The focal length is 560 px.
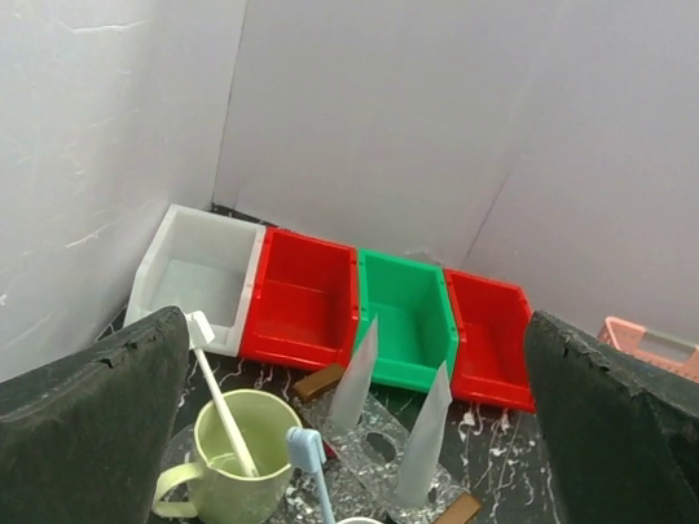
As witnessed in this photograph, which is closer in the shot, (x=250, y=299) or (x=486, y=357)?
(x=250, y=299)

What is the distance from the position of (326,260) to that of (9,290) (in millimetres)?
379

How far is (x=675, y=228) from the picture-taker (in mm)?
778

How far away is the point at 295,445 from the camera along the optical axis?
1.219 feet

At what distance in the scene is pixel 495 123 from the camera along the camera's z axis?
2.460 ft

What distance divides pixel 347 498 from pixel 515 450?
0.230 metres

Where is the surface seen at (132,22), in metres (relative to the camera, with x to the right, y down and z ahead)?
(-0.182, -0.202, 0.471)

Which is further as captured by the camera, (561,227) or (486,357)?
(561,227)

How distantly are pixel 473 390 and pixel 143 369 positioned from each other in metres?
0.573

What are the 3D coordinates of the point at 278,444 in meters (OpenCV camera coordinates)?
(-0.061, 0.160, 0.494)

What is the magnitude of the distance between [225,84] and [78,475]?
72.8 cm

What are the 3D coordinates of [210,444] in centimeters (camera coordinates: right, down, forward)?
(-11.8, 15.5, 48.1)

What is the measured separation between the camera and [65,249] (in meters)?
0.495

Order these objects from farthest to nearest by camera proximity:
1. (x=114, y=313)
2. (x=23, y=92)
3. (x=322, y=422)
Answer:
(x=114, y=313) > (x=322, y=422) > (x=23, y=92)

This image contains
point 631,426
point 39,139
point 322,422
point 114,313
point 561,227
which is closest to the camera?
point 631,426

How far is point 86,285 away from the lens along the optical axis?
55.5cm

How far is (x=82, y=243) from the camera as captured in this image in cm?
52.0

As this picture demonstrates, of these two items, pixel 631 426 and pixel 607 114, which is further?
pixel 607 114

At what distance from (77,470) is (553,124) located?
75.0 centimetres

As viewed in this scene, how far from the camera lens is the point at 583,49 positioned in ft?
2.246

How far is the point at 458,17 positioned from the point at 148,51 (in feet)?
1.260

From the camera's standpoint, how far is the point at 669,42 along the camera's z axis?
66.3 centimetres

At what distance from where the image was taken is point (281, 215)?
87.5cm
